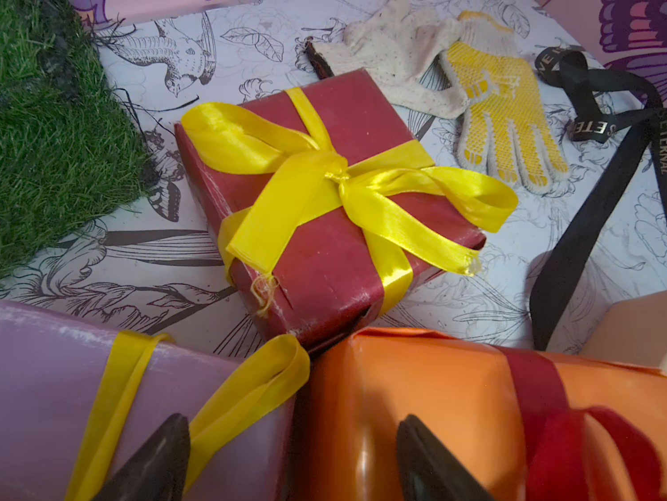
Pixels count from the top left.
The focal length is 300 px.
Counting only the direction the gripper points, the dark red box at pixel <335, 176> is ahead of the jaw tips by 0.096m.
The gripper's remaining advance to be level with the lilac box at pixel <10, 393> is 0.013m.
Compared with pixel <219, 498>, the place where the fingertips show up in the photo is higher.
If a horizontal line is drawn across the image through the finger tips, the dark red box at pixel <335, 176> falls above it.
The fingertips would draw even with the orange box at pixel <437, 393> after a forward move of 0.009m.
